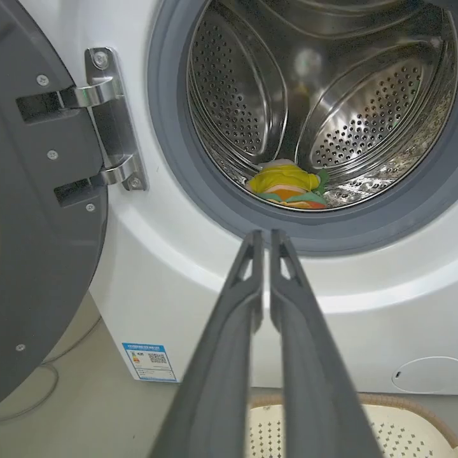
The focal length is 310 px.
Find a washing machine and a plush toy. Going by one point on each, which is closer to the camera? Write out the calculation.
Washing machine: at (81, 118), depth ~ 26.1 cm
Plush toy: at (291, 186), depth ~ 52.6 cm
Depths: 26.1 < 52.6
Closer: washing machine
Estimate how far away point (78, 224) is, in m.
0.290
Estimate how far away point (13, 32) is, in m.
0.207
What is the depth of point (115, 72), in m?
0.281
